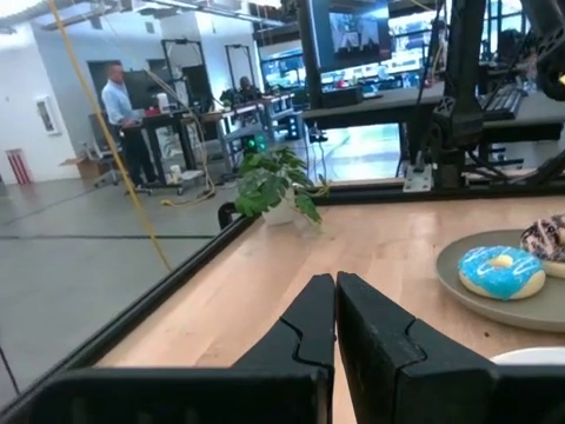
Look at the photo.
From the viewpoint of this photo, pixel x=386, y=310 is 7.9 centimetres away.
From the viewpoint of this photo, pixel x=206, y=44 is 445.7 centimetres away.
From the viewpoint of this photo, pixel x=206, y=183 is 411.9 centimetres away.
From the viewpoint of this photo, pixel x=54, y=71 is 471.6 centimetres away.
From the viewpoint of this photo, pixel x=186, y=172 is 404.8 centimetres away.
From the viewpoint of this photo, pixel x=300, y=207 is 64.1 centimetres away.
